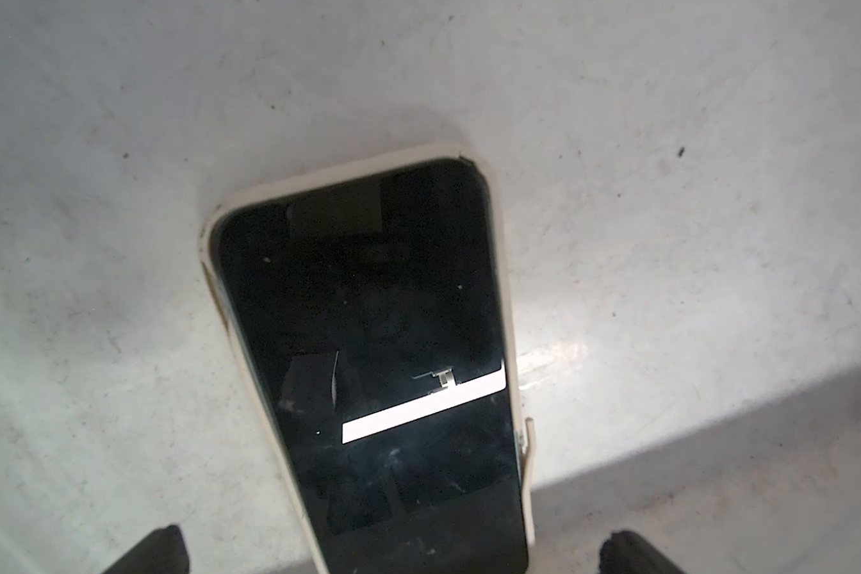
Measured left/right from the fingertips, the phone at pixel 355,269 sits 0.012 m left.
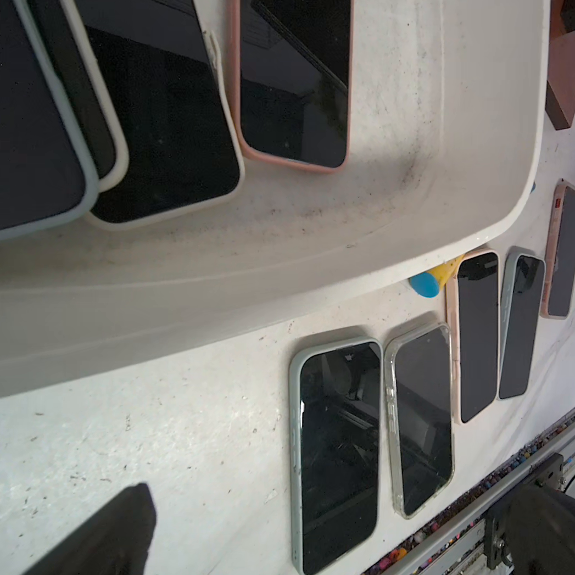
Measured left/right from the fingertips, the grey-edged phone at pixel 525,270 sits 0.208 m right.
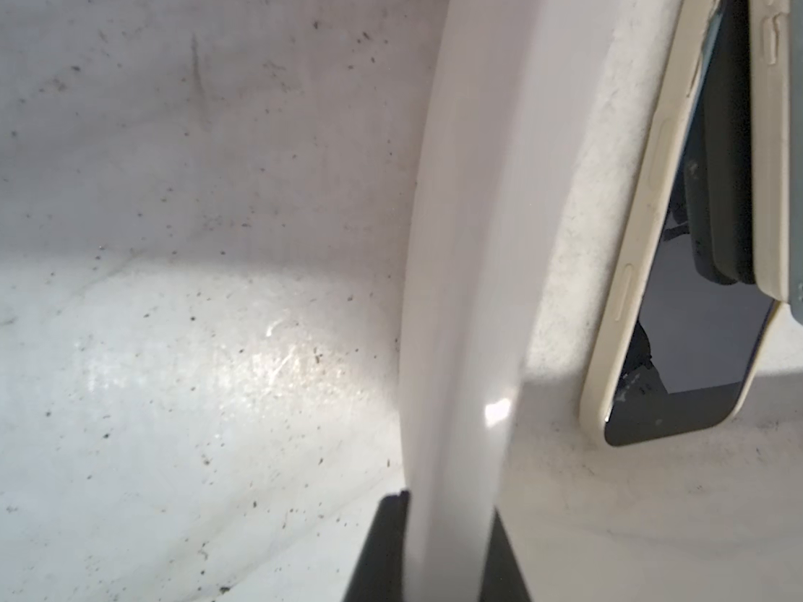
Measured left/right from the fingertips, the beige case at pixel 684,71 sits 0.067 m right.
